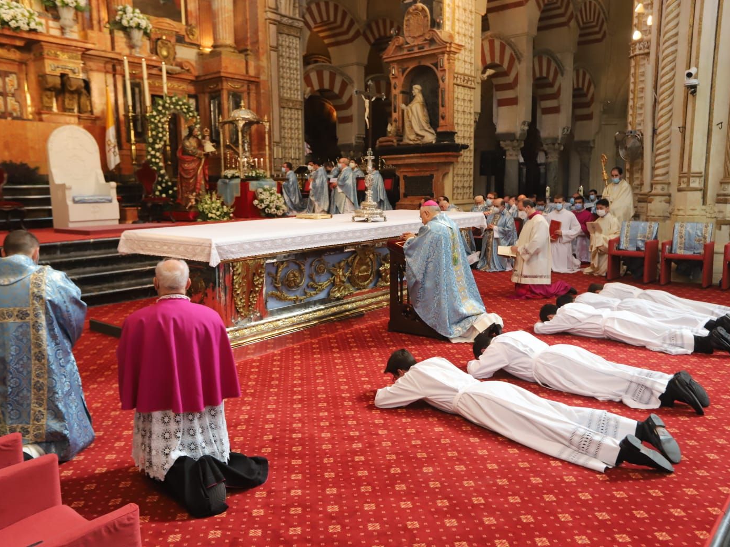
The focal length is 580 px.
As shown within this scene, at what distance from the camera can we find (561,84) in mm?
17208

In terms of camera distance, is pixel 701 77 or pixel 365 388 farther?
pixel 701 77

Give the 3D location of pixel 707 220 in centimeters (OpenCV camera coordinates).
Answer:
(530, -82, 907)

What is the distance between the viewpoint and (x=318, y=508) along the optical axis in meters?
2.83

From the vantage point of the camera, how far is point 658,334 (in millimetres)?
5336

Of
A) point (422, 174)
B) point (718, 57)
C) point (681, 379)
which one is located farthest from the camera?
point (422, 174)

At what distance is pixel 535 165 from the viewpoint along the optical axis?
22.3 metres

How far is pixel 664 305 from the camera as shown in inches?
239

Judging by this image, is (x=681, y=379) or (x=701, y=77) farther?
(x=701, y=77)

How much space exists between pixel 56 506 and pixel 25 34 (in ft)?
35.7

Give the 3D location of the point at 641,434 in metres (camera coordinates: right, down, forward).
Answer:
(1.49, 0.86, 3.14)

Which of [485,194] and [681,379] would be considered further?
[485,194]

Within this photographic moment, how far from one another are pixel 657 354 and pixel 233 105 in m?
10.9

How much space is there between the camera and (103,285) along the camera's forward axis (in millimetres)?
7505

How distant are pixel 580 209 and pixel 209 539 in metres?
10.8

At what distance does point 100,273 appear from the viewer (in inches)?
299

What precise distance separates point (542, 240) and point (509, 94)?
365 inches

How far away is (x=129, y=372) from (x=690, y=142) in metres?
9.16

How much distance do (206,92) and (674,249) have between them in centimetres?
1048

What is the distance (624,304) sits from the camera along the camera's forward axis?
19.7 feet

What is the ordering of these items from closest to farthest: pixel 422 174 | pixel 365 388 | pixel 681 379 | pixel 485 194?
pixel 681 379, pixel 365 388, pixel 422 174, pixel 485 194

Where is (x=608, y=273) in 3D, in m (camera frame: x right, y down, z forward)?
(3.77, 0.00, 9.05)

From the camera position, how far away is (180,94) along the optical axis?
1338 centimetres
